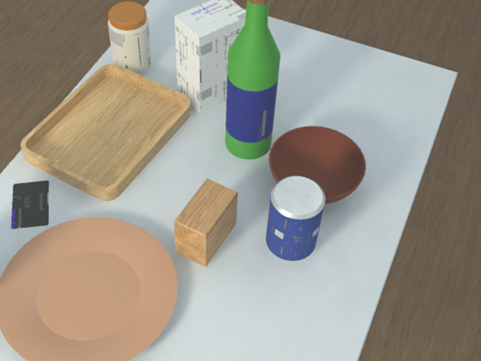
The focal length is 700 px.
**Question:** camera to the bowl at column 319, row 159 distance pls
Measure in centimetres.
**Answer:** ~112.9 cm

**Question:** dist the bowl at column 319, row 159 to the can at column 294, row 217 in centimetres?
**Answer:** ~22.5 cm

**Question:** the camera and the tray at column 107, row 131 less than 53 cm apart? (yes/no)
**Answer:** No

**Question:** how much farther is the jar at column 130, row 36 compared to the can at column 294, row 217
Measure in centimetres.
**Answer:** ~24.8 cm

**Question:** Camera distance of the spot at column 473, row 206 in centimetres?
**Answer:** ~188.9 cm

**Question:** What's the distance to the spot at column 267, row 99 from the camera position in centimetres?
**Answer:** ~103.8 cm

**Question:** Camera-wise, the spot at column 82, row 104 or the spot at column 297, row 2, which is closer?
**Answer:** The spot at column 82, row 104

**Question:** Need depth of the spot at column 203, row 150 from the camera. Measure in centimetres.
**Answer:** ~114.0 cm

